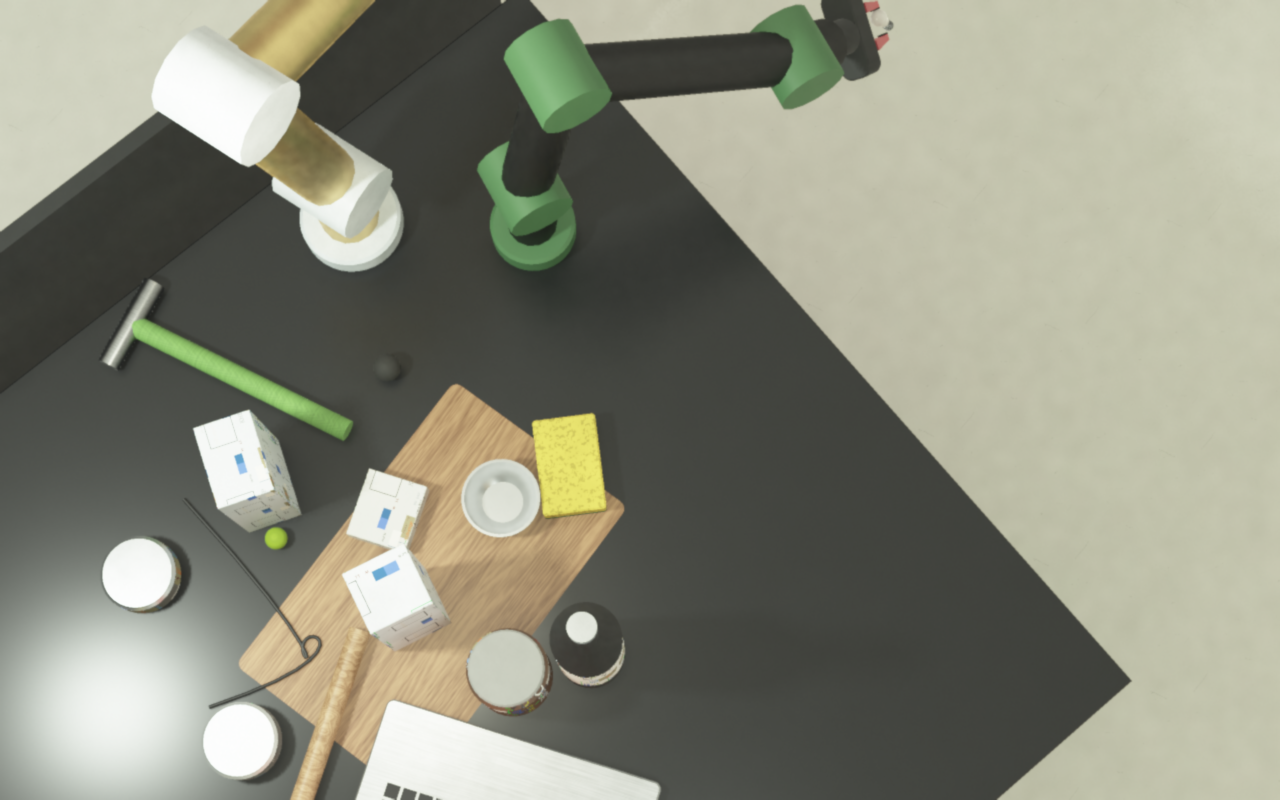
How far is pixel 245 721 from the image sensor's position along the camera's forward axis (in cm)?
222.8

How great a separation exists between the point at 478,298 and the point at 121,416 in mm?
436

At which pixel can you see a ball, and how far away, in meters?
[276,538], 2.281 meters

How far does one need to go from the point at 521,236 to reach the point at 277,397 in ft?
1.103

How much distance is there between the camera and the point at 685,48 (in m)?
2.028

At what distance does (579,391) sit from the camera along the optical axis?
234.0cm

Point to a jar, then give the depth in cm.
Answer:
(509, 672), 215.1 cm

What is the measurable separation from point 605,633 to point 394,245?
0.579 meters

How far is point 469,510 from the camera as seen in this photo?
90.20 inches

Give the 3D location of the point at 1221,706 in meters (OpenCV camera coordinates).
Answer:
(0.886, 0.467, 3.068)

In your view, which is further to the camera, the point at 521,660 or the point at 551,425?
the point at 551,425

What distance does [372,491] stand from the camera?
2.290 meters

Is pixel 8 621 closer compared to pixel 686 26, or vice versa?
pixel 8 621

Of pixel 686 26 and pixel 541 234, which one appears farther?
pixel 686 26

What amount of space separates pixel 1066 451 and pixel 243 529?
1.407 meters

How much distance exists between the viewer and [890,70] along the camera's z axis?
3291 millimetres

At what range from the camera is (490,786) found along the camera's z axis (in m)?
2.233

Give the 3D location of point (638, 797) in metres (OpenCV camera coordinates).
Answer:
(-0.002, 0.440, 2.229)

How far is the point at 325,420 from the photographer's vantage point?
7.577ft
